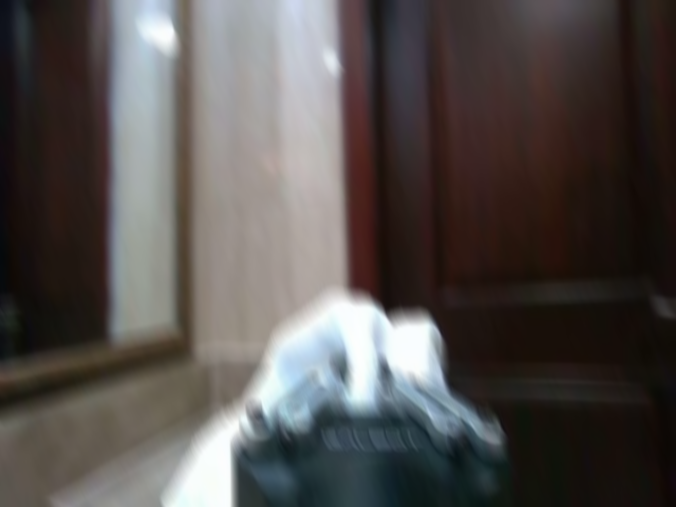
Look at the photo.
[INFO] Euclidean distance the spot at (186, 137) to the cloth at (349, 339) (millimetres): 773
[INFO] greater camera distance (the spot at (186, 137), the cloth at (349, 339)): spot at (186, 137)
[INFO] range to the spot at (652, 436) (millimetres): 688
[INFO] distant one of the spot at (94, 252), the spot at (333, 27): spot at (94, 252)
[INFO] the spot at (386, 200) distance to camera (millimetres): 864
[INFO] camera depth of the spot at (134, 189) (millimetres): 1019
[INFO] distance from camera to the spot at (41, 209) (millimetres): 1268
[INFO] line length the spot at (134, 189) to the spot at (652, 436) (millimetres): 1353
